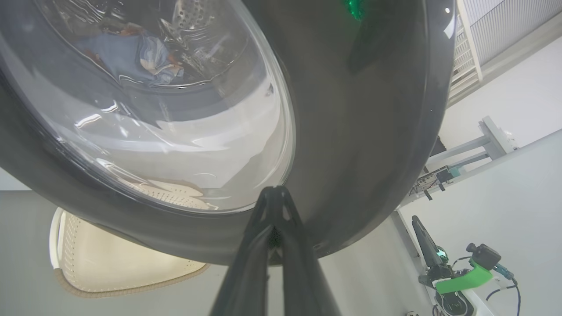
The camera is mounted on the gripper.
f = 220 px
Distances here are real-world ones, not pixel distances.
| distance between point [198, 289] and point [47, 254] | 0.335 m |
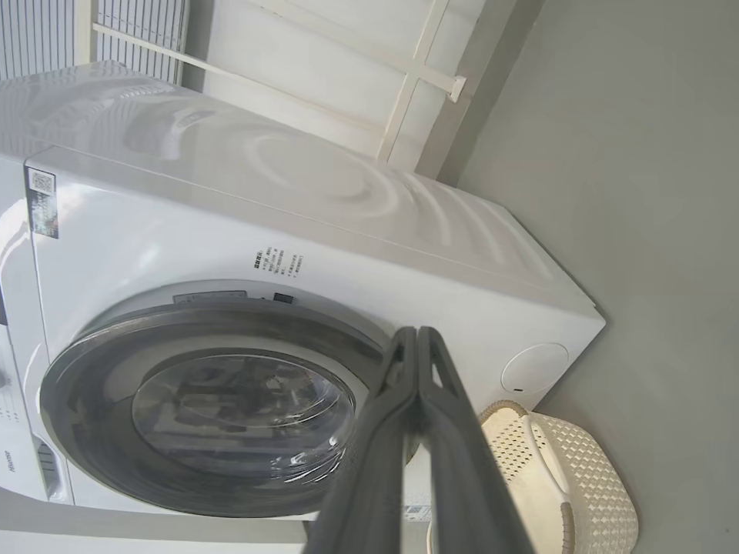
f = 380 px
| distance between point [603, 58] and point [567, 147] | 0.178 m |
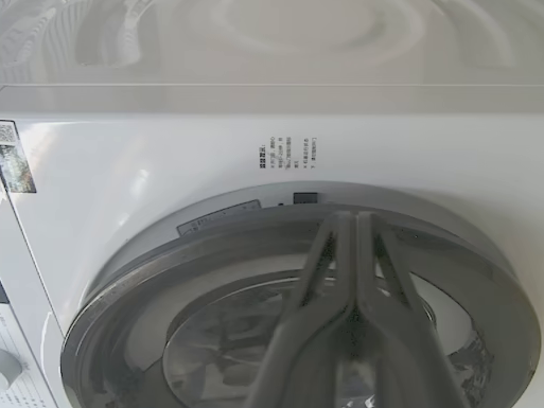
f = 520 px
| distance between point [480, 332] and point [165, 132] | 0.346 m |
